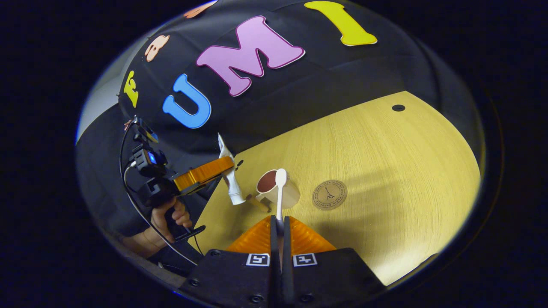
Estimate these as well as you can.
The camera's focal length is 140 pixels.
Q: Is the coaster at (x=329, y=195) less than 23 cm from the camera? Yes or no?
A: no
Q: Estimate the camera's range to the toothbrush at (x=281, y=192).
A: 16 cm
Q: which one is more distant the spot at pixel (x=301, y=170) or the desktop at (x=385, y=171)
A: the spot at pixel (x=301, y=170)
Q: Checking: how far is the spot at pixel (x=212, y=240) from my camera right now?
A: 41 cm
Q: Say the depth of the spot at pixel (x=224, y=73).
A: 44 cm
